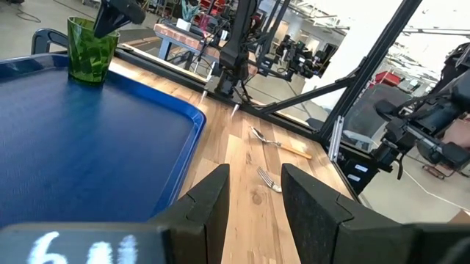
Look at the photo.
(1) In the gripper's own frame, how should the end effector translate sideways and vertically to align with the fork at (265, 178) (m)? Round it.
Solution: Go 0.04 m to the right and 0.18 m down.
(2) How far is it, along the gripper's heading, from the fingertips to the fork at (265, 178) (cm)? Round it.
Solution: Approximately 31 cm.
